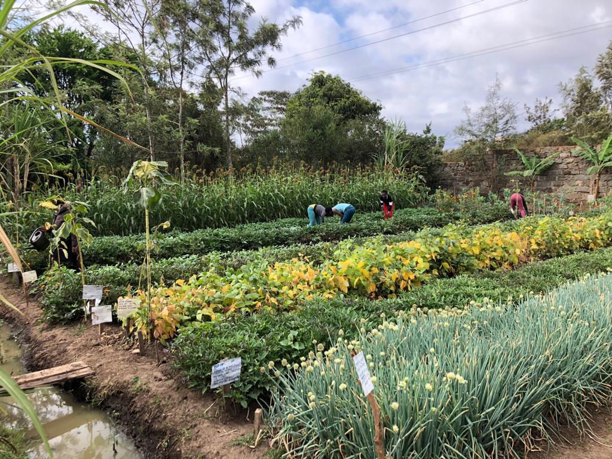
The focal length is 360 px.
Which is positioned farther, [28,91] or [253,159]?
[253,159]

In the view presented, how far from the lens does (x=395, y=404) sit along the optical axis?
144cm

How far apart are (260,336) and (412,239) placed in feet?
12.6

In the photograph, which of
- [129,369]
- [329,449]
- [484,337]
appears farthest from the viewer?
[129,369]

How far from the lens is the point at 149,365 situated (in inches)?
113

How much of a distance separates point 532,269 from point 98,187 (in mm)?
8776

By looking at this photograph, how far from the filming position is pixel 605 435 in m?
1.96

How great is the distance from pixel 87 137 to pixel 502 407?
66.6 feet

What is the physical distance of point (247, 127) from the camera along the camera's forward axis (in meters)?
18.4

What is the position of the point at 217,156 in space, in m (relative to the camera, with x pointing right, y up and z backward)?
(-4.05, 3.31, -16.50)

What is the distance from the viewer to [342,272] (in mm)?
3789

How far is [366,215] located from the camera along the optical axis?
9.78m

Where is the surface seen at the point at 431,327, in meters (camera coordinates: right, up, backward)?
(0.82, -0.64, -2.36)

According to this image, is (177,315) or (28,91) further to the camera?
(177,315)

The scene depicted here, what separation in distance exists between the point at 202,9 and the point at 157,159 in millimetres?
5498

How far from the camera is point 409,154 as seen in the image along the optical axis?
16016 millimetres

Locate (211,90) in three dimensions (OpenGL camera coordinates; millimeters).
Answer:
(-3681, 5399, -14047)

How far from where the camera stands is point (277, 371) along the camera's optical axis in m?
2.02

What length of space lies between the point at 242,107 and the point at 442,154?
32.4 ft

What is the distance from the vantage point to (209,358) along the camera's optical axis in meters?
2.34

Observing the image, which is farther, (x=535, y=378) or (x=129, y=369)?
(x=129, y=369)

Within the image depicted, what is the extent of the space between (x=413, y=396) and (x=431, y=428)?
145 millimetres

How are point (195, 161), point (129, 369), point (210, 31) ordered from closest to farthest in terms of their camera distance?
point (129, 369)
point (210, 31)
point (195, 161)
